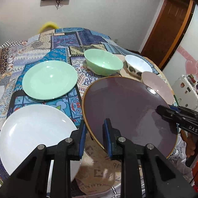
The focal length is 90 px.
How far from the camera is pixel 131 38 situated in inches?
67.39

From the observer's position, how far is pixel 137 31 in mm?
1566

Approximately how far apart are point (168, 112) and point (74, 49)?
465mm

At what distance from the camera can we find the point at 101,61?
361 millimetres

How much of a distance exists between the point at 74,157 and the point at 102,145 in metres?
0.041

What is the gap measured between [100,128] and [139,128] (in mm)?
72

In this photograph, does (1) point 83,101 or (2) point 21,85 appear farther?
(2) point 21,85

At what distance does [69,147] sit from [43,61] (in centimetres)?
37.0

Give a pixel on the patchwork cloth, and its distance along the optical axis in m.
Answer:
(71, 39), 0.543 m

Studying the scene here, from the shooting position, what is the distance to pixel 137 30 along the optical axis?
5.054ft

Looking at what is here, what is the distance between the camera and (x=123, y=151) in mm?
63

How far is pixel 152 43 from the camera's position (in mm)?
1646

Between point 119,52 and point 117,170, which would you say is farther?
point 119,52

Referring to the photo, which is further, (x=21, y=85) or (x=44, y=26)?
(x=44, y=26)

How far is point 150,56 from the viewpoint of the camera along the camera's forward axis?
1839mm

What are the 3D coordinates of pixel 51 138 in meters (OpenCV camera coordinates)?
(-0.096, 0.080, 0.160)

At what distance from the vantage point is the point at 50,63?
30.1 cm

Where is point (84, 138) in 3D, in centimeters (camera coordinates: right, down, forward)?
(-1.5, 4.0, 8.7)

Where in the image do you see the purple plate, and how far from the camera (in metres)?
(128, 111), 0.161 metres
